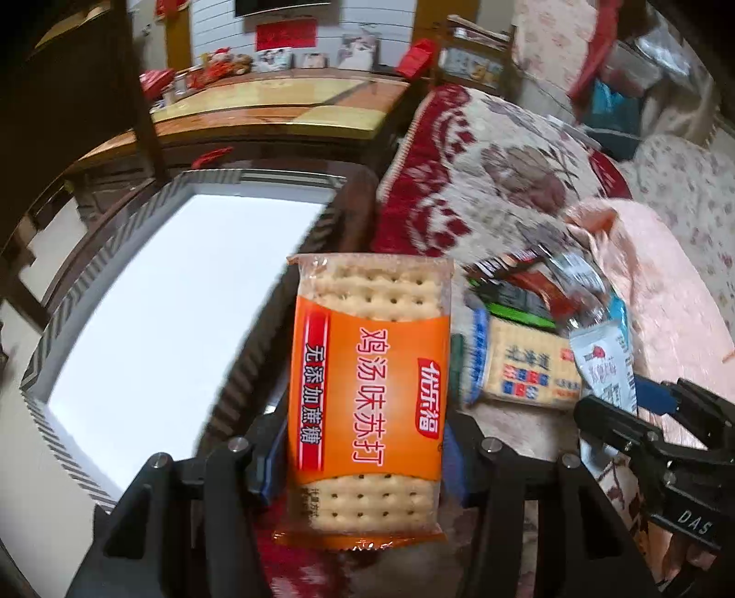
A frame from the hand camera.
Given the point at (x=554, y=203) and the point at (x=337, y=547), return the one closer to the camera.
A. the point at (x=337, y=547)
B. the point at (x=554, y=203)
A.

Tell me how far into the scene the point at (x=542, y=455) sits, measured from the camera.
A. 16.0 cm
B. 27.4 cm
A.

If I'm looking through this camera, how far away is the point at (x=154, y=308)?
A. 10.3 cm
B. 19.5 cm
B.

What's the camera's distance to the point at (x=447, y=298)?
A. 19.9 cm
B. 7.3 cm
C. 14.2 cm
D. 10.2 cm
D.

